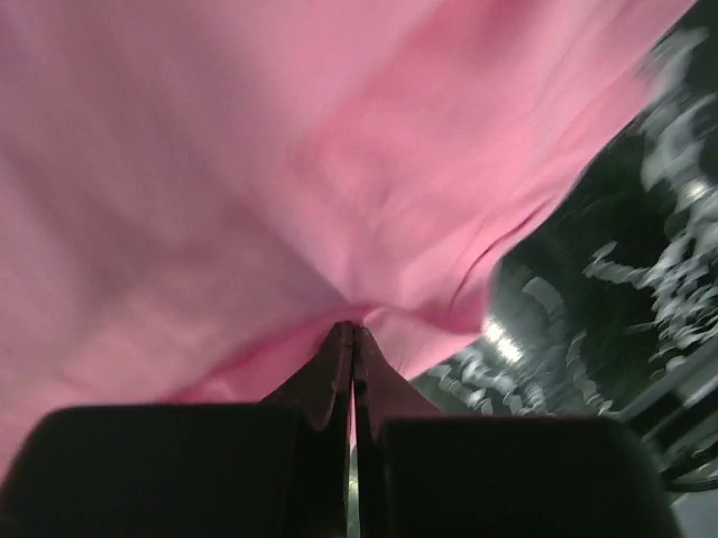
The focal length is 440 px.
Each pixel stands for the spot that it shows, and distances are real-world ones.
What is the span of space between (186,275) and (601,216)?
159 millimetres

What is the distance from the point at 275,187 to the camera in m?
0.13

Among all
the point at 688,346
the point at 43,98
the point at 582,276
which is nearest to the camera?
the point at 43,98

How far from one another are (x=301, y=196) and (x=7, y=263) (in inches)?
3.18

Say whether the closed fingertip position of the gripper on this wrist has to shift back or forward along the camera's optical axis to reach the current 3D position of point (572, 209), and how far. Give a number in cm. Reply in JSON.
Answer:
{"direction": "forward", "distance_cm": 2.1}

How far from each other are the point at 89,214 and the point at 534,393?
0.683 ft

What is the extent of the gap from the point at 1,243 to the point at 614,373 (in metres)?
0.27

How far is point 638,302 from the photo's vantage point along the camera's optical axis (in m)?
0.21

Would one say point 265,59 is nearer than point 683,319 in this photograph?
Yes

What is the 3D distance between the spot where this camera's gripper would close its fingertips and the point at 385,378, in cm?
5.5

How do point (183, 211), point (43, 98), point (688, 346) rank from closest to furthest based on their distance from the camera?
1. point (43, 98)
2. point (183, 211)
3. point (688, 346)

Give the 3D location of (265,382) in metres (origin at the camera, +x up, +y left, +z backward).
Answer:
(-0.039, 0.034, -0.154)

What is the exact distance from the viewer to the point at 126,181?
0.12 metres

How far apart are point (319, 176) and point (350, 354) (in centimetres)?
5.4

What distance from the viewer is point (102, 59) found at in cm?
10.1

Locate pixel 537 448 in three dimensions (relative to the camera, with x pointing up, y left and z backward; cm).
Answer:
(-1.3, -1.3, -3.3)

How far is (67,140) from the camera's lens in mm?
107

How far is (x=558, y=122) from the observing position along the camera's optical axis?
0.450 ft

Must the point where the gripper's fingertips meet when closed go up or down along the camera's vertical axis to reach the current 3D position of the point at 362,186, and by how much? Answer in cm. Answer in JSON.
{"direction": "up", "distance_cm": 4.6}

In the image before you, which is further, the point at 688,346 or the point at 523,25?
the point at 688,346

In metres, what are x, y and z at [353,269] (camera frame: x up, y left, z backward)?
(0.001, 0.002, -0.146)

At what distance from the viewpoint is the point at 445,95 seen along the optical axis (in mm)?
122

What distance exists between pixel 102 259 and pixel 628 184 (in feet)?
0.62

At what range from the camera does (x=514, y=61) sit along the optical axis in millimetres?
120

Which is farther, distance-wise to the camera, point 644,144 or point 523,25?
point 644,144

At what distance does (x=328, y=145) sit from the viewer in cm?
12.6

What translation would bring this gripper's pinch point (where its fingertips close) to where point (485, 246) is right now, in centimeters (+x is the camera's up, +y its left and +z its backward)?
(2.9, -4.7, -0.8)
